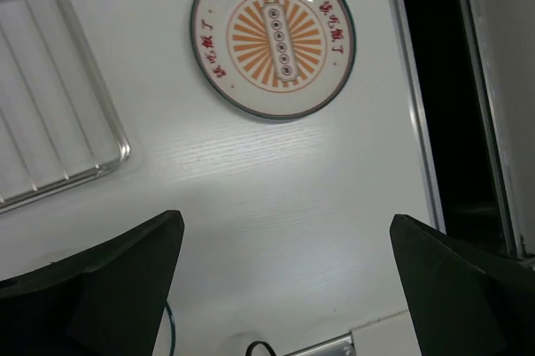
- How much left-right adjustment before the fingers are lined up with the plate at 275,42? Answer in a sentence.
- The side-to-side move that centers the gripper on the plate at 275,42 is 1.2 cm to the left.
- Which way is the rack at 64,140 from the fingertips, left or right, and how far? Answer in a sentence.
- The arm's lateral step to align the jaws with the rack at 64,140 is 23.1 cm to the left.
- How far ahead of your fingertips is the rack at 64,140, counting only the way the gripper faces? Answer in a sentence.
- To be level with the rack at 64,140, the gripper must still advance 18.2 cm.
